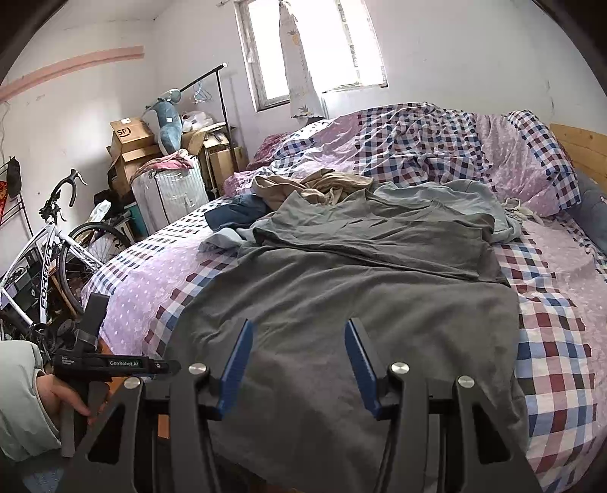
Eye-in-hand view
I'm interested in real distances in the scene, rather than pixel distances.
<question>Between the spot at (466, 383) and the spot at (222, 209), what's the distance?</question>
<answer>About 59.0 cm</answer>
<question>Depth estimate for the spot at (436, 281), please.</question>
<answer>About 28.2 cm</answer>
<question>Is it the spot at (236, 283) or the spot at (466, 383) that's closer to the camera?</question>
<answer>The spot at (466, 383)</answer>
